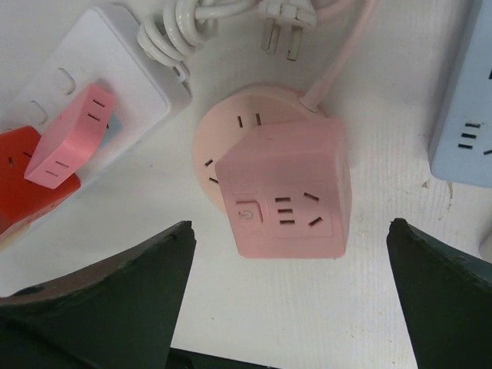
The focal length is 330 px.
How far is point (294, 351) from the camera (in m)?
0.34
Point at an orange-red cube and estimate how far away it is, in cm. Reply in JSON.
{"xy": [6, 185], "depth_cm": 21.9}
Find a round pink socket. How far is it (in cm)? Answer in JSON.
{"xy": [224, 131], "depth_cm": 21.6}
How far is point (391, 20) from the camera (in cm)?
19.1
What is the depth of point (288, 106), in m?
0.20
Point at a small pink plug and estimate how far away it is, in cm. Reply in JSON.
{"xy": [67, 138], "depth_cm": 18.3}
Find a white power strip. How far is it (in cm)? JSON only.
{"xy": [91, 77], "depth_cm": 21.9}
